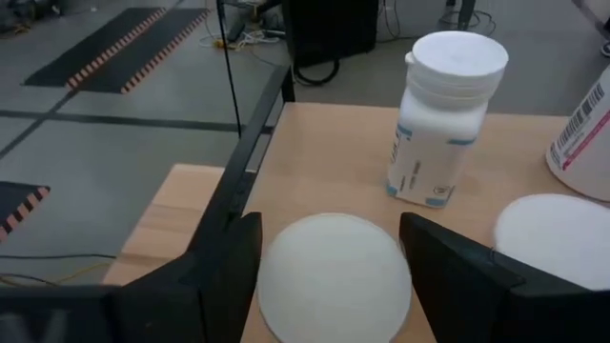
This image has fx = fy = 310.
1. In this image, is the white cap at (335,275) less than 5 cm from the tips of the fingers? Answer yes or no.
Yes.
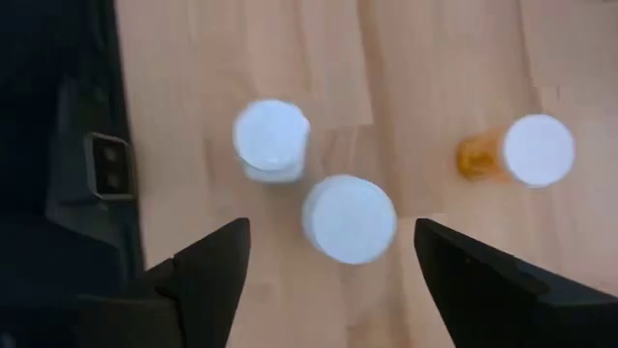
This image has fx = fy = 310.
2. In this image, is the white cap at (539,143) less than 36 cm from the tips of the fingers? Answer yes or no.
Yes.
